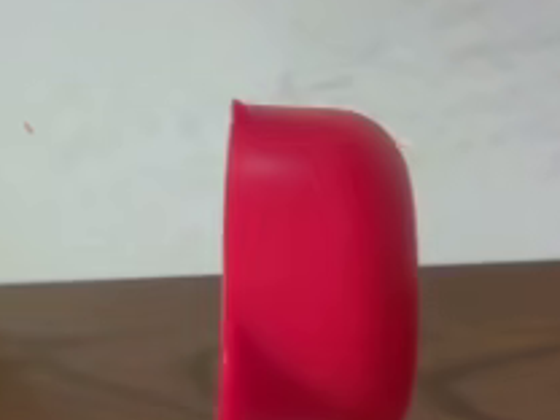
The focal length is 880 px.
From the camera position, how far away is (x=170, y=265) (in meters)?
0.751

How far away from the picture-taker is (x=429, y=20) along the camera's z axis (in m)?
0.482

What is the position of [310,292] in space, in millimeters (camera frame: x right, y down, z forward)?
(3, 9, 95)

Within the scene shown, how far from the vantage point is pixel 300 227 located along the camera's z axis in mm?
96

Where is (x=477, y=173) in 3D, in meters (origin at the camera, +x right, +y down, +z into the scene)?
(0.115, -0.020, 0.526)

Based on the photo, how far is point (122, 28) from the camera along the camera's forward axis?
1.987ft

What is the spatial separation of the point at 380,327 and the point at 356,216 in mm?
12

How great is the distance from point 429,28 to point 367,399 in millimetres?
411

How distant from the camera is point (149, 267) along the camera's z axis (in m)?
0.774

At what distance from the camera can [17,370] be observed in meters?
0.760

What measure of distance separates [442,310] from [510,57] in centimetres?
16.1

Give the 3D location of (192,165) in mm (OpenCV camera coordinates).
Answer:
(-66, -32, 655)

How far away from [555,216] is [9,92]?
17.60 inches

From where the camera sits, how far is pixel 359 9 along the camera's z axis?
0.498m

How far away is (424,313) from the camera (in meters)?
0.553

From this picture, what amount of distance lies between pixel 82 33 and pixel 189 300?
0.747ft

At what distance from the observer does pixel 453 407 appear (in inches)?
18.57
